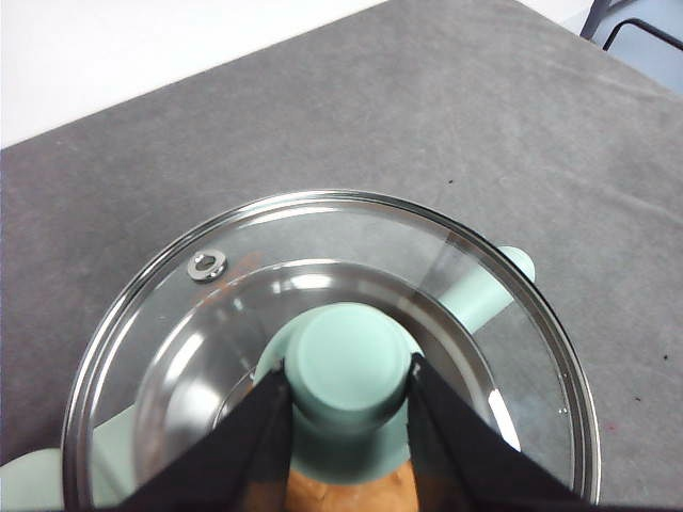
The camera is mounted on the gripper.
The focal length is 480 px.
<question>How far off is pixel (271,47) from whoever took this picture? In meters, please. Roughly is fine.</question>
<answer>0.58</answer>
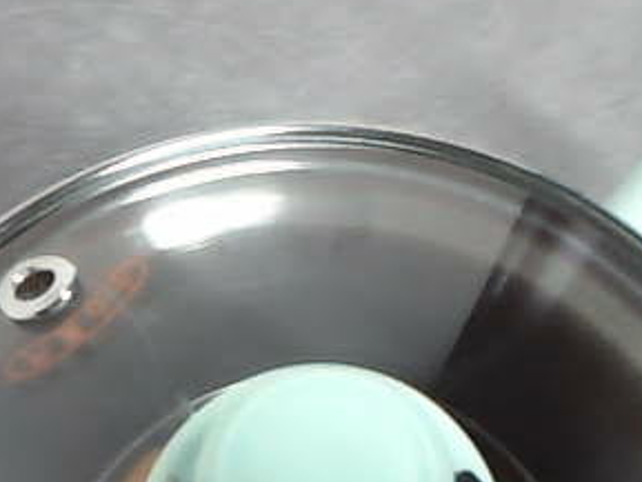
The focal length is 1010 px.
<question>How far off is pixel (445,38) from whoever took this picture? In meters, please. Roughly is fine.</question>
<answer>0.38</answer>
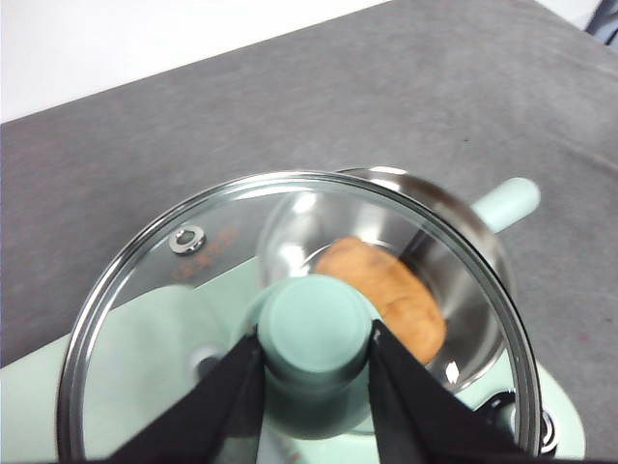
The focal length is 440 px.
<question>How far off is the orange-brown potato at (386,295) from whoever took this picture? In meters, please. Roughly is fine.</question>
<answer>0.18</answer>
